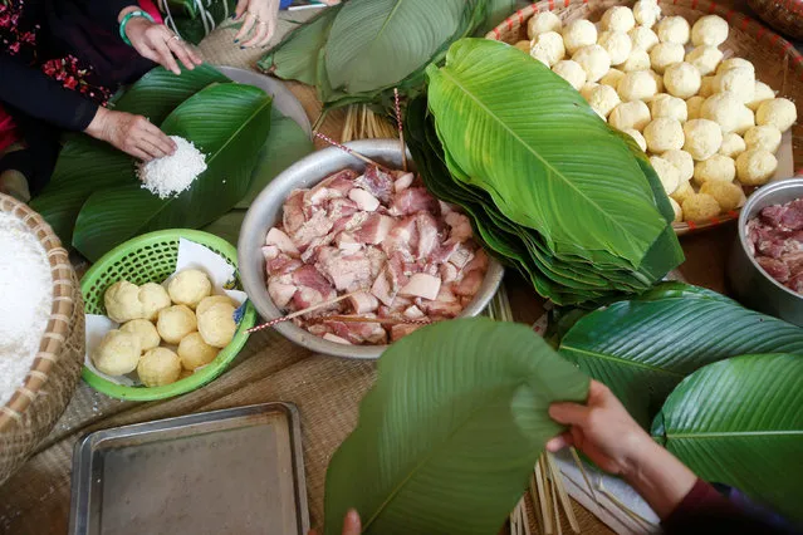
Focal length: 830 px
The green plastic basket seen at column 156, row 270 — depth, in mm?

Depth: 1232 millimetres.

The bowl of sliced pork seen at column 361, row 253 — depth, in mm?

Depth: 1169 millimetres.

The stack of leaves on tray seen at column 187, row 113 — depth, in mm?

Depth: 1326 millimetres.

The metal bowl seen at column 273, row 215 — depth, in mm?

Depth: 1205 millimetres.

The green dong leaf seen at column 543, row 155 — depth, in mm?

Depth: 1070 millimetres.

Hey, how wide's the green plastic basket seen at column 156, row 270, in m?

Just about 0.238 metres.

